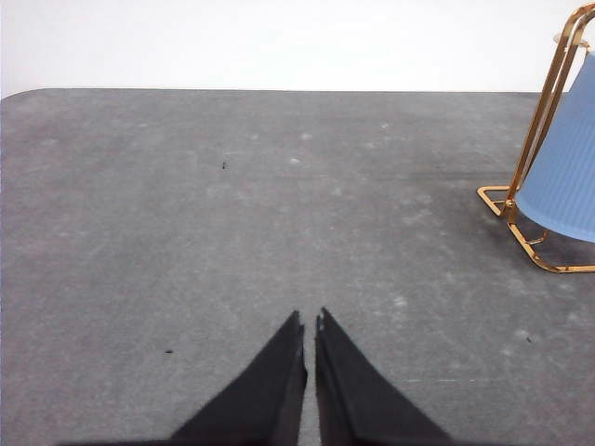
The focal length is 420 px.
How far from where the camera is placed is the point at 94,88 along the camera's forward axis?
67.6 cm

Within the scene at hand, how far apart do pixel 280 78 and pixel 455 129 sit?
0.290 meters

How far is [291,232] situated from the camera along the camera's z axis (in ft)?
1.174

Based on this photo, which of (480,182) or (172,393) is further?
(480,182)

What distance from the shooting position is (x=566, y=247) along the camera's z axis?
0.348m

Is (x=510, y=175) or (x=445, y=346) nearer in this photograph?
(x=445, y=346)

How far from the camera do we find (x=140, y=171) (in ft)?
1.455

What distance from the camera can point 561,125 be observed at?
0.936 feet

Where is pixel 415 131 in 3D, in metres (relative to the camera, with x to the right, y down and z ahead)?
(0.139, -0.120, 0.558)

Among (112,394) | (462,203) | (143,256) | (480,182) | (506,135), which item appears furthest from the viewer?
(506,135)

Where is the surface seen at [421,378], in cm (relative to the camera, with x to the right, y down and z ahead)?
(6.4, 8.9, 24.1)

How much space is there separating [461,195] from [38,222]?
15.15 inches

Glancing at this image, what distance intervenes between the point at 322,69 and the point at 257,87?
11.0 cm

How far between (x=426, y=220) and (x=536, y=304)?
0.381 feet

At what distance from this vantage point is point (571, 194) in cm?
28.2

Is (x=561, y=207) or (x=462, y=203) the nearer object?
(x=561, y=207)

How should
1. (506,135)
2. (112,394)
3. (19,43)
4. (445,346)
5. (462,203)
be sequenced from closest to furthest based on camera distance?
(112,394) → (445,346) → (462,203) → (506,135) → (19,43)

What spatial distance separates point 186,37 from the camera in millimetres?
644

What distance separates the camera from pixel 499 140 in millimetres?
537

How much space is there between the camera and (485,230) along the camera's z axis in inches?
14.49

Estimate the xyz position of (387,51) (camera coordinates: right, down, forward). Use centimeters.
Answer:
(12.3, -27.1, 67.1)

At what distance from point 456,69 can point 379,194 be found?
392 mm

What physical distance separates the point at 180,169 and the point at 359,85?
0.373 m
